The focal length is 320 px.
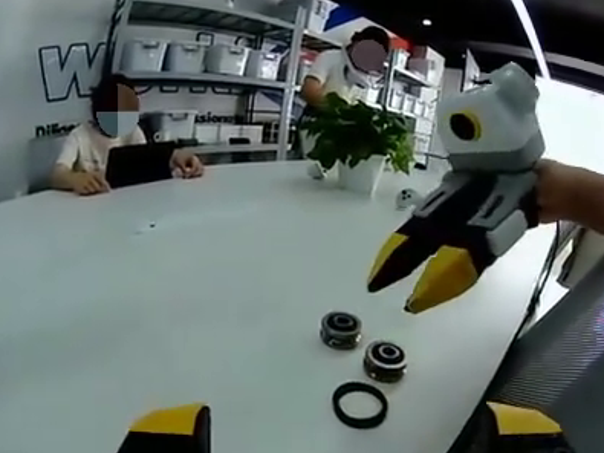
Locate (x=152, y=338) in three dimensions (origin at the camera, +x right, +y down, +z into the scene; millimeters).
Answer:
(-159, 109, 293)

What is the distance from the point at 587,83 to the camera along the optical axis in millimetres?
3447

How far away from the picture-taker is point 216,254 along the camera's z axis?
492 mm

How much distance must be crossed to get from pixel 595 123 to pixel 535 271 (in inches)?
219.22

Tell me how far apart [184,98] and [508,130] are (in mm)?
2960

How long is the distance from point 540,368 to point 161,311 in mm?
415

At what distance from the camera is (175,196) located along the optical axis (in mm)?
799

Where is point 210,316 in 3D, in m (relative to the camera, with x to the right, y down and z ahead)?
(-0.105, 0.097, 0.342)

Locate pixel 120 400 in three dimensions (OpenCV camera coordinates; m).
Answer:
(-0.161, 0.137, 0.212)

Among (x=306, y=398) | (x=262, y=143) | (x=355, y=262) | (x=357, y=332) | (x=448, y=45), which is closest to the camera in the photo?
(x=306, y=398)

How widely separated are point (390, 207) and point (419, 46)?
15.789 feet

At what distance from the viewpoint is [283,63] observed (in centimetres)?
268.9

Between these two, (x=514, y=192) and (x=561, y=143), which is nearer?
(x=514, y=192)

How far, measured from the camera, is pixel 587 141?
3.651m

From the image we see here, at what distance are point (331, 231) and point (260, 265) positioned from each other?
0.690 ft

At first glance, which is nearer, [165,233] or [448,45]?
[165,233]

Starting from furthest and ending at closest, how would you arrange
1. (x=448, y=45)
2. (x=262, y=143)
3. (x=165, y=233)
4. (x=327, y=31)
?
(x=448, y=45), (x=327, y=31), (x=262, y=143), (x=165, y=233)

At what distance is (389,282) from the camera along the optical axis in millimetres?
224

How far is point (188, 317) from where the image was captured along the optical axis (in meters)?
0.334

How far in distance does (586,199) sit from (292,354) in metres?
0.317

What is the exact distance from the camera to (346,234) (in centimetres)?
62.4

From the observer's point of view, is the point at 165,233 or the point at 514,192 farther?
the point at 165,233

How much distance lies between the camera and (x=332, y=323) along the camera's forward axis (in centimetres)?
31.7
